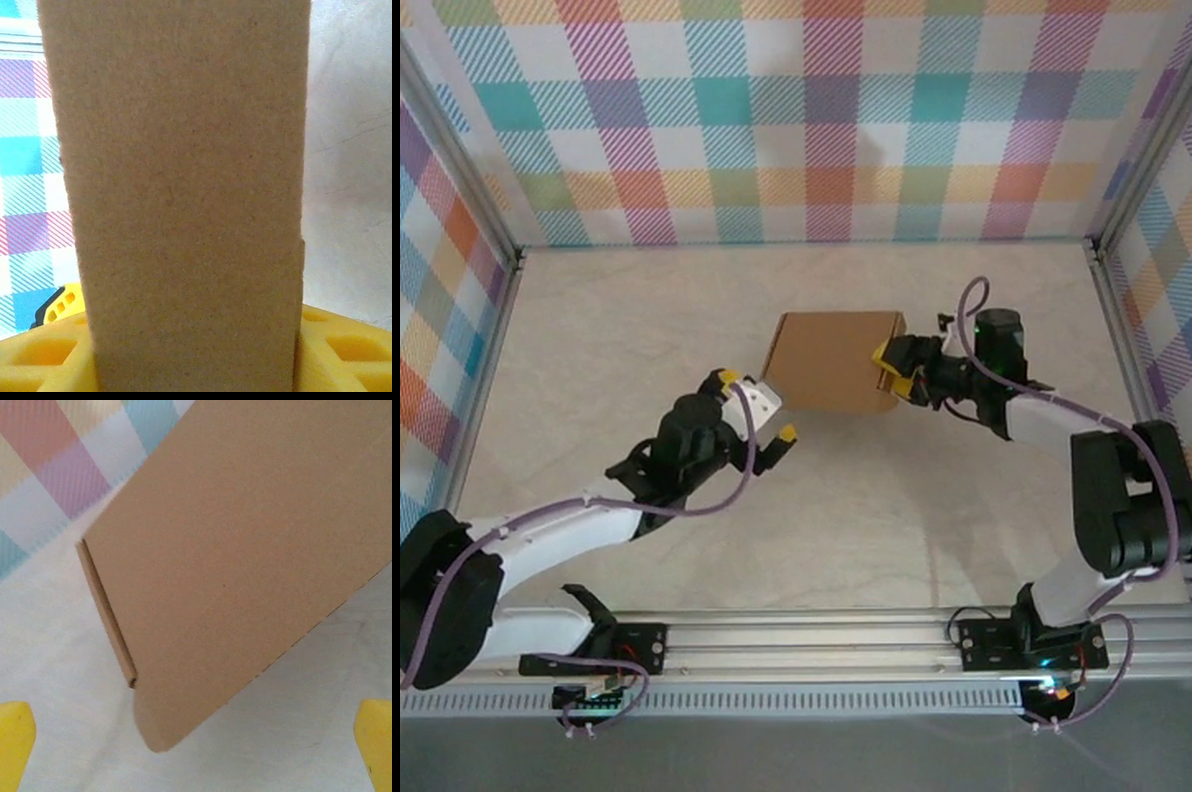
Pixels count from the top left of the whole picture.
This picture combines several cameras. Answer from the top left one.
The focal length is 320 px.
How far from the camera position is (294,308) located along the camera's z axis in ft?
0.215

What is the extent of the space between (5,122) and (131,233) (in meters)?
0.788

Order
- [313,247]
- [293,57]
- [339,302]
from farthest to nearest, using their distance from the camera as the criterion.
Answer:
[313,247] → [339,302] → [293,57]

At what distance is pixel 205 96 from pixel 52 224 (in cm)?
76.5

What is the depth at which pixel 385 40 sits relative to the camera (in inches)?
7.06

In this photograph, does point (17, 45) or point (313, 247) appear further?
point (17, 45)

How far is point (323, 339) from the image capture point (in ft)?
0.223

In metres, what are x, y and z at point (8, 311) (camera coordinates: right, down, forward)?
(-0.415, 0.256, 0.702)

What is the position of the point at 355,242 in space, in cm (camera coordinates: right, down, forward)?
(10.6, 3.1, 21.3)

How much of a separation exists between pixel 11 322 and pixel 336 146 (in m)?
0.767

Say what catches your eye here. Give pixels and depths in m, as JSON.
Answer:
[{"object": "box", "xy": [183, 188], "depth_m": 0.058}]

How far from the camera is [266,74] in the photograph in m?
0.053

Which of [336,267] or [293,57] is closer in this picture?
[293,57]

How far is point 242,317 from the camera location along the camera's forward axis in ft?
0.214

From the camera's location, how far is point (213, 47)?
52 millimetres

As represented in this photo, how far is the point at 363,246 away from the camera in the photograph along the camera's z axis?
0.206 m

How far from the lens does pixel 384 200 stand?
0.189 m
